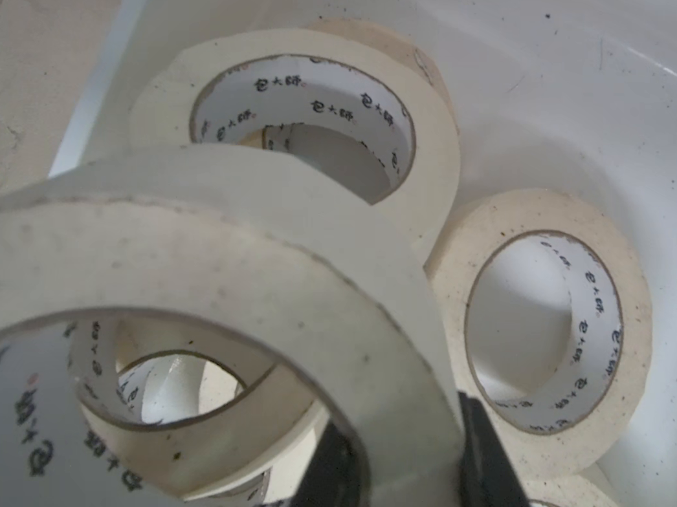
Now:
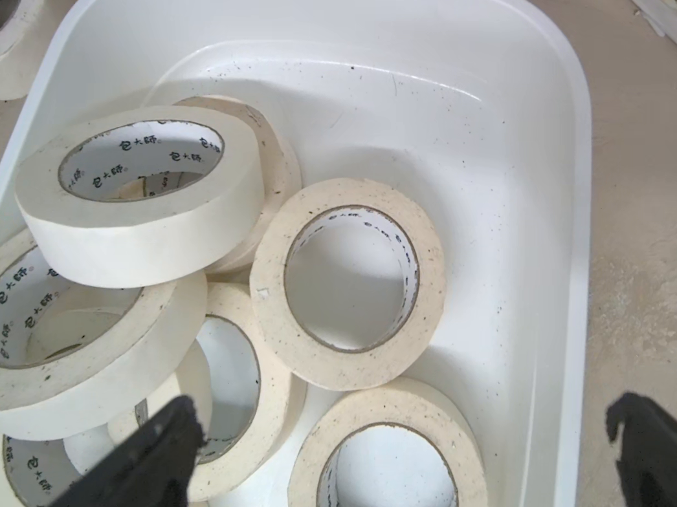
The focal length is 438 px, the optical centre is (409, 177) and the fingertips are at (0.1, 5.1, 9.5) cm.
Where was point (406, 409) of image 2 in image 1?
[571, 493]
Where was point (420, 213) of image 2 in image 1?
[630, 253]
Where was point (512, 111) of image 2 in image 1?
out of view
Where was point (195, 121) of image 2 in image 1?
[361, 68]
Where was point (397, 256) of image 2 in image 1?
[569, 287]
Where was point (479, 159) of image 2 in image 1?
out of view
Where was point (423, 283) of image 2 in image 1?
[626, 351]
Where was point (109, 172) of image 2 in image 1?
[235, 119]
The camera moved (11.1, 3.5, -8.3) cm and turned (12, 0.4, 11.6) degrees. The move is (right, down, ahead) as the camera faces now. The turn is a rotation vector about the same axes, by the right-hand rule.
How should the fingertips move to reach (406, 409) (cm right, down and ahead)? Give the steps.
Same point in image 1: (571, 493)
Lens distortion: small
Without the rotation = (571, 493) rotated by (-12, -0.4, -11.6) degrees = (681, 607)
Disparity in x = 681 - 406 = 275 px
Pixels from centre = 681 - 409 = 272 px
Depth = (focal length * move right - pixels from centre * move ahead) / disparity = (438 * 11.1 - 272 * (-8.3)) / 275 = (4861.8 - (-2257.6)) / 275 = 7119.4 / 275 = 25.9 cm
Right of the camera ≈ -0.2 cm
Down from the camera ≈ 12.9 cm
Offset = (right, down, depth) - fingertips = (-0.2, 12.9, 25.9) - (0.1, 5.1, 9.5) = (-0.3, 7.8, 16.4) cm
Between the fingers? no
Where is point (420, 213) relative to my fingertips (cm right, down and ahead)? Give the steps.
Same point in image 1: (630, 253)
Lens distortion: small
Without the rotation = (630, 253) rotated by (-12, -0.4, -11.6) degrees = (658, 302)
Disparity in x = 658 - 420 = 238 px
Pixels from centre = 658 - 409 = 249 px
Depth = (focal length * move right - pixels from centre * move ahead) / disparity = (438 * 11.1 - 249 * (-8.3)) / 238 = (4861.8 - (-2066.7)) / 238 = 6928.5 / 238 = 29.1 cm
Right of the camera ≈ 0.7 cm
Down from the camera ≈ 2.2 cm
Offset = (right, down, depth) - fingertips = (0.7, 2.2, 29.1) - (0.1, 5.1, 9.5) = (0.6, -2.9, 19.6) cm
Between the fingers? no
